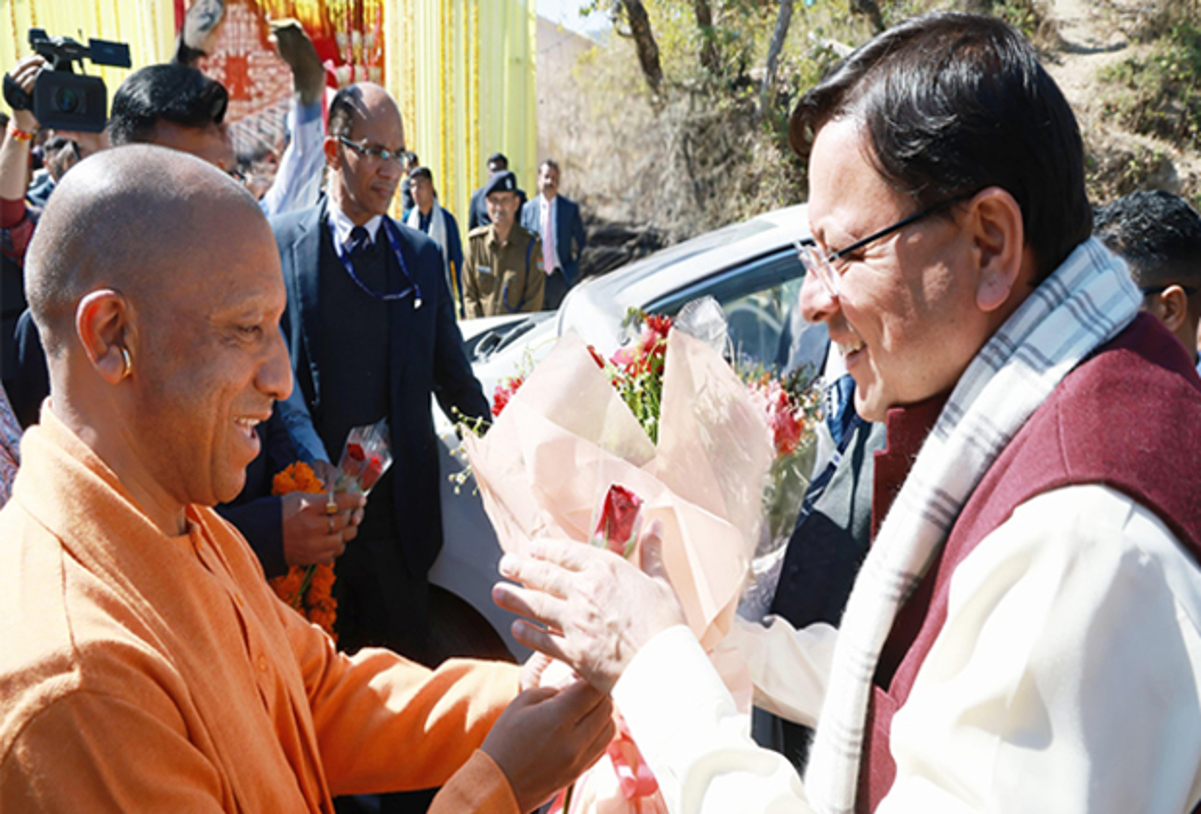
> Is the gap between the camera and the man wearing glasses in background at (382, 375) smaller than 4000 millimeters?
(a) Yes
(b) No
a
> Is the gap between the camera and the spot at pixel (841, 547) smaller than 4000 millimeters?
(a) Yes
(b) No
a
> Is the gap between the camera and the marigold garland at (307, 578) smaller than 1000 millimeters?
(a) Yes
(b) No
b
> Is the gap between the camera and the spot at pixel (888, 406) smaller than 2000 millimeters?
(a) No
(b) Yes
b
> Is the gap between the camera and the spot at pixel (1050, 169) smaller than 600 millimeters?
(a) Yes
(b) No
b
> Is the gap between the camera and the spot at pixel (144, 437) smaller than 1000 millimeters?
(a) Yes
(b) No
b
